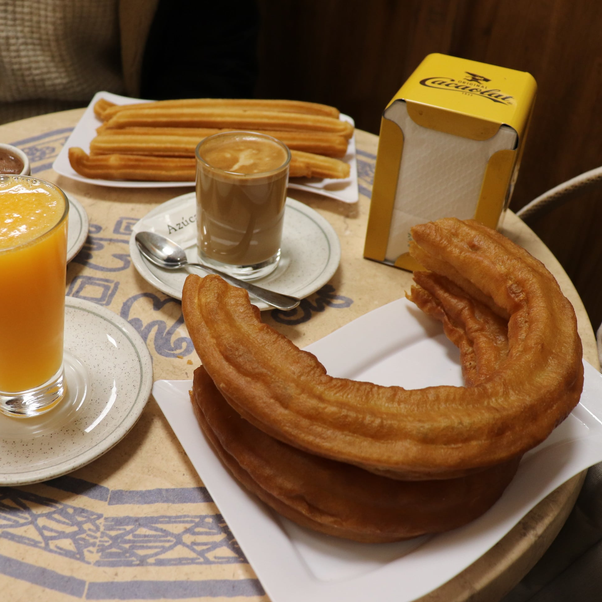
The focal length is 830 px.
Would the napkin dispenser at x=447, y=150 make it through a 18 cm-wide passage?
yes
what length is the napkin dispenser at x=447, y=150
14.4 cm
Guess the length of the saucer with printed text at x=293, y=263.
14.4 cm
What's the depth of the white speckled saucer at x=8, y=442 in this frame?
43.1 cm
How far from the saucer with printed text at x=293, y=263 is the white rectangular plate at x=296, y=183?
10.2 cm
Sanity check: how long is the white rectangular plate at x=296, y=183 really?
22.7 cm
